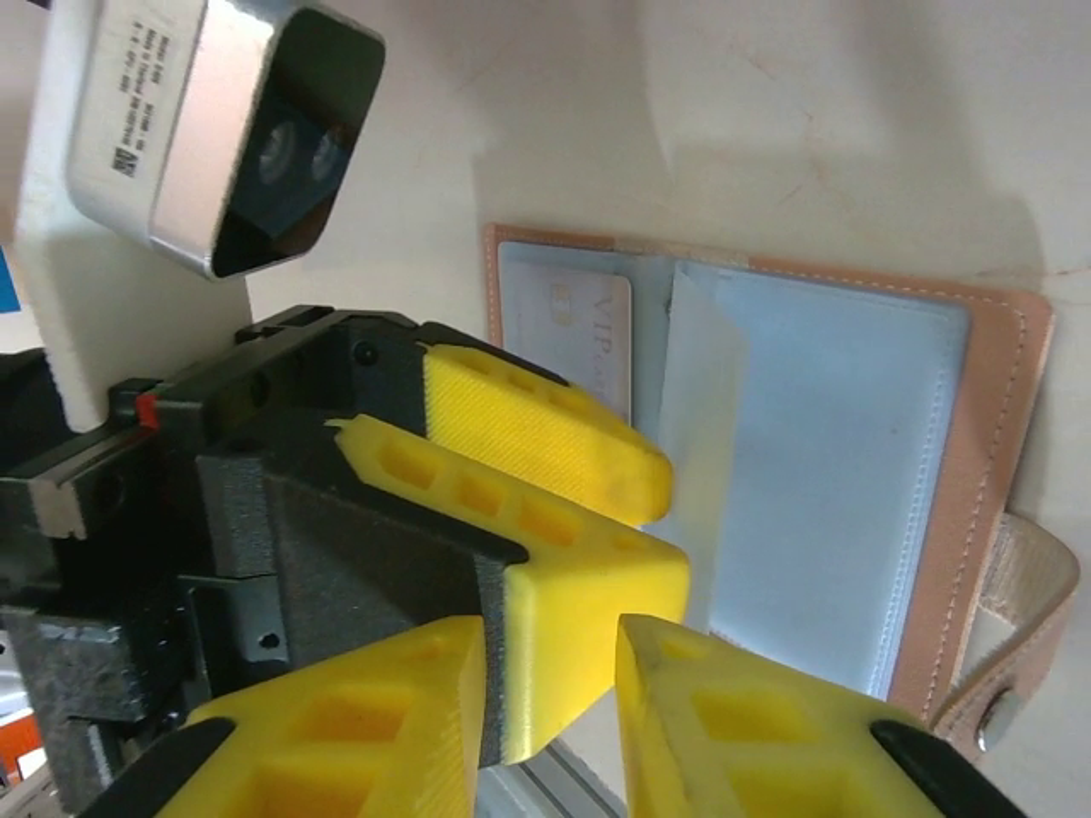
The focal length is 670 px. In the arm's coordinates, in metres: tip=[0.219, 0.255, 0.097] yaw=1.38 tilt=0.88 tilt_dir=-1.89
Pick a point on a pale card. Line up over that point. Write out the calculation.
Pale card: at (577, 333)
Spot straight below the gripper: (552, 648)
Error right in the picture ≈ -0.080 m (measured in the arm's xy plane; from this camera angle, the point appears right of the landing spot)
Error up in the picture ≈ 0.016 m
Picture right, in the arm's axes = (cos(yaw), sin(yaw)) = (cos(1.38), sin(1.38)) = (0.190, 0.982)
Picture up, in the arm's axes = (-sin(yaw), cos(yaw)) = (-0.982, 0.190)
Move = error right · picture right + error up · picture up = -0.080 · (0.190, 0.982) + 0.016 · (-0.982, 0.190) = (-0.031, -0.076) m
Target = tip + move = (0.219, 0.255) + (-0.031, -0.076) = (0.188, 0.179) m
Distance to move = √((-0.031)² + (-0.076)²) = 0.082 m
Lined up already (within 0.02 m)? 0.082 ≥ 0.02, so no
